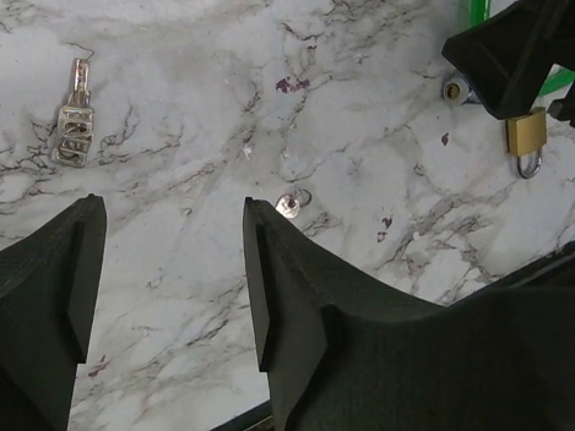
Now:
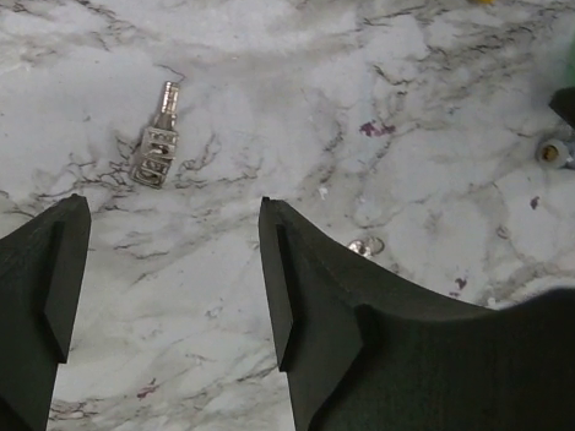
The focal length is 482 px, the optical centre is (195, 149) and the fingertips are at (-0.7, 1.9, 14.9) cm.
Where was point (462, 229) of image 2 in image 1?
[383, 172]
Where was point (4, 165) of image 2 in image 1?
out of view
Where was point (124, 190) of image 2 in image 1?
[46, 173]
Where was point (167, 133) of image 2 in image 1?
[82, 111]
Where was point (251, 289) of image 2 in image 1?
[189, 255]
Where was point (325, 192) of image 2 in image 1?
[249, 152]
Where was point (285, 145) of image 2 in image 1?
[204, 110]
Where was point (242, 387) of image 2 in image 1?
[192, 350]
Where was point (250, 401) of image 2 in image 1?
[202, 362]
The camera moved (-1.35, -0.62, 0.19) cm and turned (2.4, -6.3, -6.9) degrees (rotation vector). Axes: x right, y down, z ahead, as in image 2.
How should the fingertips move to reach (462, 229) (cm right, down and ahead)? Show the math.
Same point in image 1: (383, 172)
Lens distortion: small, but the point shifts too little to triangulate reliably
Depth by eye ~ 32.1 cm
Right of the camera ~ 18.0 cm
Down from the camera ~ 5.4 cm
From the fingertips = (right, down, depth) - fingertips = (18.0, 5.4, 32.1) - (-0.7, 1.9, 14.9) = (18.7, 3.5, 17.2) cm
Between the fingers? no
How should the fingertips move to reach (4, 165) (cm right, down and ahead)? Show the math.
Same point in image 1: out of view, so can't triangulate
Depth by eye ~ 23.5 cm
Right of the camera = (x - centre x) * depth / focal length = (4 - 195) * 23.5 / 482 = -9.3 cm
Down from the camera = (y - centre y) * depth / focal length = (165 - 149) * 23.5 / 482 = 0.8 cm
From the fingertips = (right, down, depth) - fingertips = (-9.3, 0.8, 23.5) - (-0.7, 1.9, 14.9) = (-8.6, -1.1, 8.6) cm
Between the fingers? no
